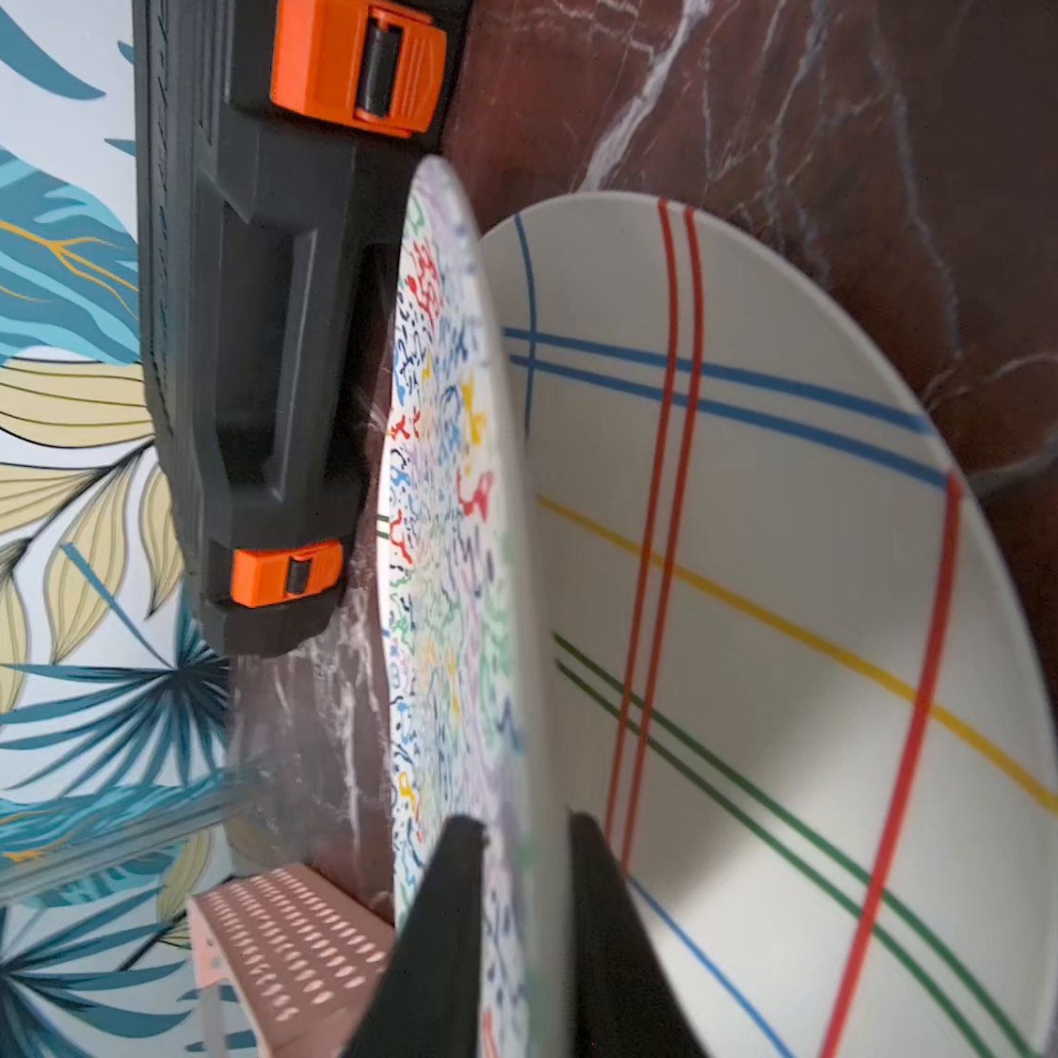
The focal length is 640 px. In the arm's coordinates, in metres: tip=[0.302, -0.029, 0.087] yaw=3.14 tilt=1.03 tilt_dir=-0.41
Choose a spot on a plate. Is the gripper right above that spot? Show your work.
Plate: at (828, 809)
Going straight down, the gripper lands at: (805, 718)
Gap right in the image ~ 0.006 m
Gap up in the image ~ -0.017 m
Image right, in the arm's axes = (cos(yaw), sin(yaw)) = (cos(3.14), sin(3.14)) = (-1.000, 0.002)
Image up, in the arm's axes = (-sin(yaw), cos(yaw)) = (-0.002, -1.000)
Move = gap right * image right + gap up * image up = 0.006 * (-1.000, 0.002) + (-0.017) * (-0.002, -1.000) = (-0.006, 0.017) m
Goal = tip + move = (0.302, -0.029) + (-0.006, 0.017) = (0.296, -0.012) m
Length of the move = sqrt((-0.006)**2 + 0.017**2) = 0.018 m
Lined up (within 0.02 m)? 0.018 < 0.02, so yes
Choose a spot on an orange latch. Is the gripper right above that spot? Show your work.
Orange latch: at (358, 52)
Going straight down, the gripper lands at: (805, 718)
Gap right in the image ~ -0.134 m
Gap up in the image ~ 0.164 m
Image right, in the arm's axes = (cos(yaw), sin(yaw)) = (cos(3.14), sin(3.14)) = (-1.000, 0.002)
Image up, in the arm's axes = (-sin(yaw), cos(yaw)) = (-0.002, -1.000)
Move = gap right * image right + gap up * image up = -0.134 * (-1.000, 0.002) + 0.164 * (-0.002, -1.000) = (0.134, -0.164) m
Goal = tip + move = (0.302, -0.029) + (0.134, -0.164) = (0.436, -0.193) m
Length of the move = sqrt(0.134**2 + (-0.164)**2) = 0.212 m
Lined up (within 0.02 m)? 0.212 >= 0.02, so no
